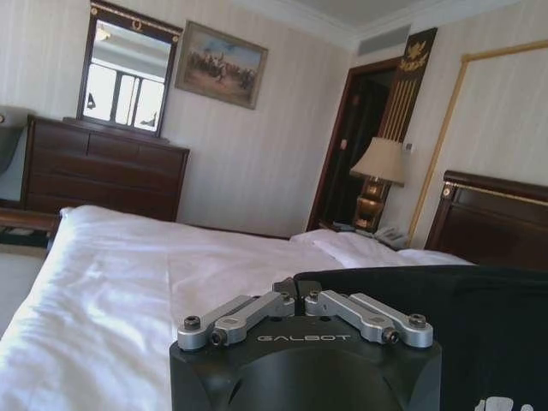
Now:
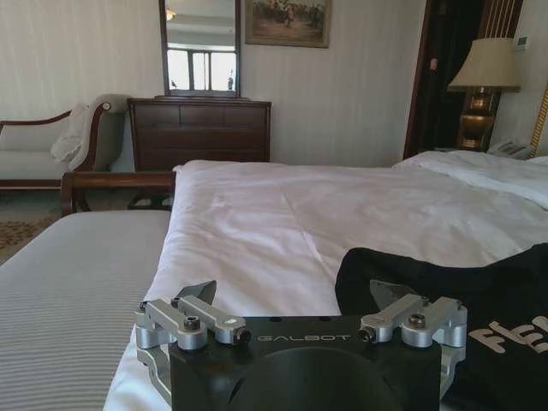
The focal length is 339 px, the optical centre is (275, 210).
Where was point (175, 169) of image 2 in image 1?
[62, 212]
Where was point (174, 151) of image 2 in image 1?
[72, 179]
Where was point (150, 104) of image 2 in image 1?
[55, 126]
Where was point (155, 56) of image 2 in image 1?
[73, 76]
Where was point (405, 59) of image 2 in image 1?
[320, 134]
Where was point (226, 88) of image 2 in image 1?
[149, 123]
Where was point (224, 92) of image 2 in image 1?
[143, 130]
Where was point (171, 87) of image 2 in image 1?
[86, 112]
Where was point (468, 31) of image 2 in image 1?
[373, 124]
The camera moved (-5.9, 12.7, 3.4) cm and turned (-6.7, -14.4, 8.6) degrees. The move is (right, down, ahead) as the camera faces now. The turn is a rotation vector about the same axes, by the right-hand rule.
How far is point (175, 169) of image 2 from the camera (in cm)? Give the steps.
Match in image 1: (62, 212)
Lens distortion: small
Corrected for the turn = (62, 212) rotated by (6.7, 14.4, -8.6) degrees = (166, 197)
Disparity in y = 197 − 169 = 28 px
Pixels from centre = 197 − 210 = -13 px
Depth = (focal length × move down − pixels from centre × move ahead) ÷ disparity = (339 × 12.7 − (-13) × 3.4) ÷ 28 = (4305.3 − (-44.2)) ÷ 28 = 4349.5 ÷ 28 = 155.3 cm
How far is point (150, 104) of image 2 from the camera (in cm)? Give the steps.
Match in image 1: (55, 126)
Lens distortion: small
Corrected for the turn = (55, 126) rotated by (6.7, 14.4, -8.6) degrees = (145, 121)
Disparity in y = 121 − 104 = 17 px
Pixels from centre = 121 − 210 = -89 px
Depth = (focal length × move down − pixels from centre × move ahead) ÷ disparity = (339 × 12.7 − (-89) × 3.4) ÷ 17 = (4305.3 − (-302.6)) ÷ 17 = 4607.9 ÷ 17 = 271.1 cm
